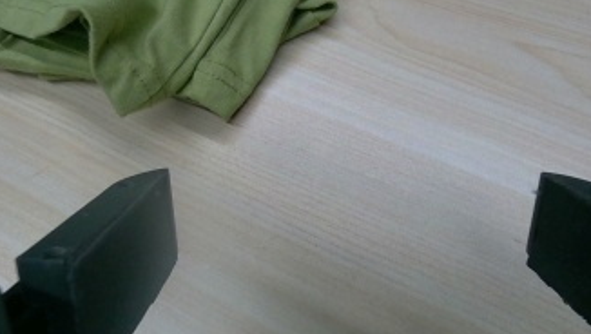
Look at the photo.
depth margin the point at (131, 20) over the point at (115, 271): 8cm
distance the point at (131, 20) to the point at (307, 193): 9cm
depth of the point at (135, 138): 17cm
